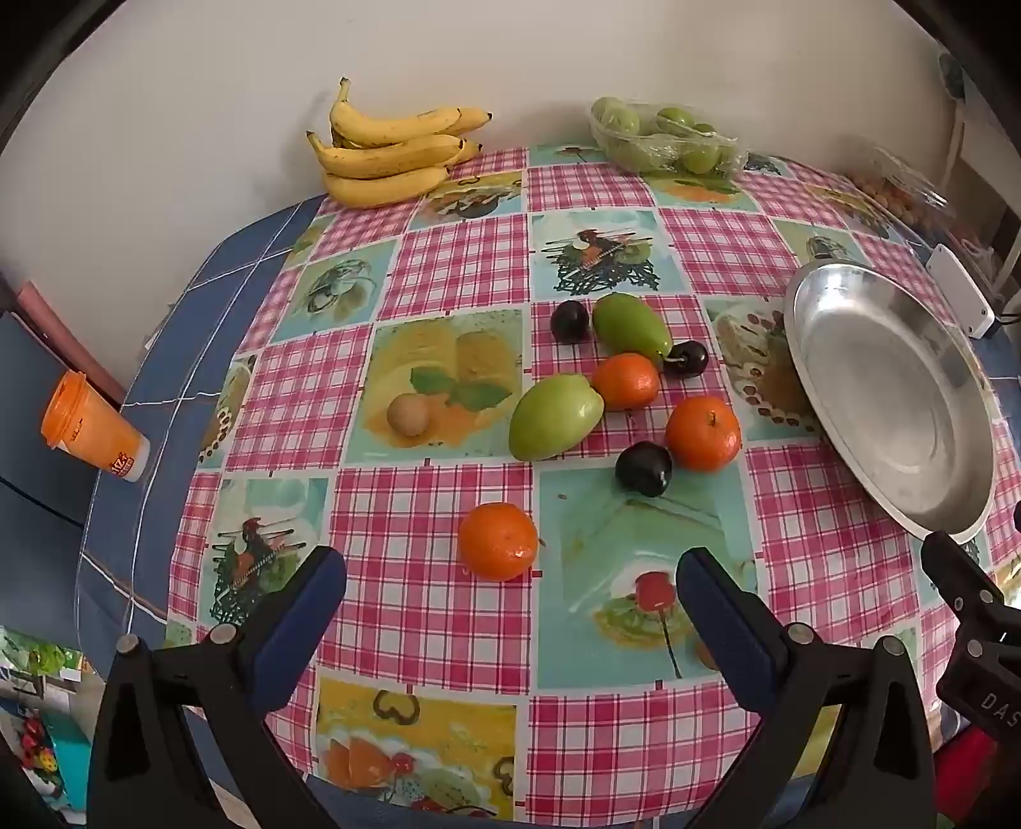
How wide is the green fruit at 554,416, so I know how far to open the claw (meters)? Roughly is fine. Leave out the unit.
=> 0.04
How long do you think the green fruit at 554,416 is (meters)? Roughly is fine. Leave out the unit.
=> 0.05
